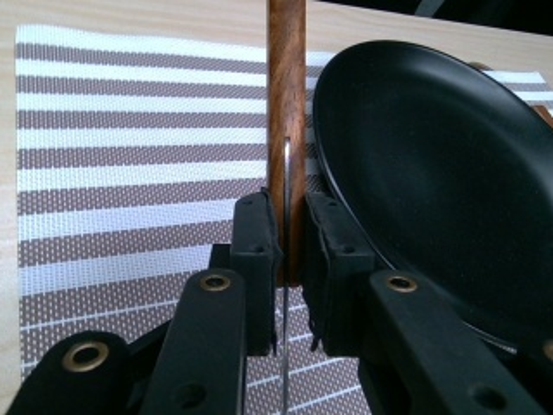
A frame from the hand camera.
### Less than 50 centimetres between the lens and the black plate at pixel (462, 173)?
yep

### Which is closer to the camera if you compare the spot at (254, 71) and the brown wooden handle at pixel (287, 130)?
Going with the brown wooden handle at pixel (287, 130).

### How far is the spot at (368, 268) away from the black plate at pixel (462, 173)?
It comes to 20.3 centimetres.

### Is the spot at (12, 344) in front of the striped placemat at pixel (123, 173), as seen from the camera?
yep

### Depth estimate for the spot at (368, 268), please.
The depth is 7.9 centimetres.

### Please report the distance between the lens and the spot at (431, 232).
Close to 21.6 centimetres.

